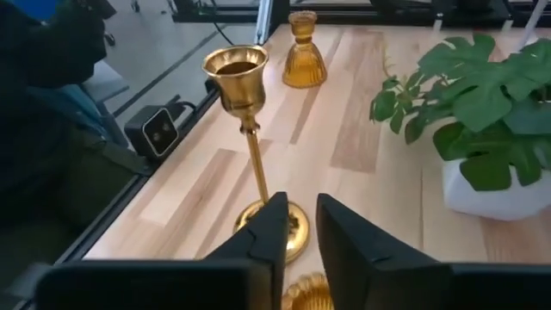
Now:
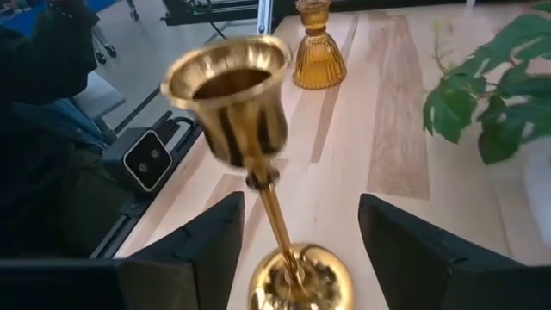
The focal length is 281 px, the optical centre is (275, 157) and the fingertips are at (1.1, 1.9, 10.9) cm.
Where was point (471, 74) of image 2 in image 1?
[413, 83]
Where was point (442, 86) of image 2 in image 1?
[383, 88]
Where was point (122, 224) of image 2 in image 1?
[135, 181]
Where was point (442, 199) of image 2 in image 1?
[383, 175]
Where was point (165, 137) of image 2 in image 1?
[174, 115]
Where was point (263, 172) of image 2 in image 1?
[250, 122]
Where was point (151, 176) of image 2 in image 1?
[161, 144]
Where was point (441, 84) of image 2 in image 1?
[382, 87]
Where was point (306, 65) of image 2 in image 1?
[294, 68]
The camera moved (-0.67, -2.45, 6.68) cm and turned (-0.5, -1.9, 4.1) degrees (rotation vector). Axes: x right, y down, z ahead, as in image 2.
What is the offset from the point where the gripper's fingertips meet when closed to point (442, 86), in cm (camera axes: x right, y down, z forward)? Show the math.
In image 1: (383, 88)
Lens distortion: small
Corrected for the turn = (383, 88) rotated by (0.5, 1.9, -4.1) degrees = (389, 76)
Disparity in x = 389 - 442 = -53 px
Pixels from centre = 389 - 275 = 114 px
Depth = (focal length * move right - pixels from centre * move ahead) / disparity = (281 * (-0.67) - 114 * 6.68) / (-53) = (-188.27 - 761.52) / (-53) = -949.79 / (-53) = 17.9 cm
Right of the camera ~ 10.8 cm
Down from the camera ~ -4.6 cm
Offset = (right, down, depth) - fingertips = (10.8, -4.6, 17.9) - (1.1, 1.9, 10.9) = (9.7, -6.5, 7.0) cm
Between the fingers? no
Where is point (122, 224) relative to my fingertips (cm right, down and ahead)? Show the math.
In image 1: (135, 181)
Lens distortion: small
Corrected for the turn = (135, 181) rotated by (0.5, 1.9, -4.1) degrees = (148, 188)
Disparity in y = 188 - 224 = -36 px
Pixels from centre = 188 - 157 = 31 px
Depth = (focal length * move down - pixels from centre * move ahead) / disparity = (281 * (-2.45) - 31 * 6.68) / (-36) = (-688.45 - 207.08) / (-36) = -895.53 / (-36) = 24.9 cm
Right of the camera ~ -13.7 cm
Down from the camera ~ 6.0 cm
Offset = (right, down, depth) - fingertips = (-13.7, 6.0, 24.9) - (1.1, 1.9, 10.9) = (-14.8, 4.1, 14.0) cm
Between the fingers? no
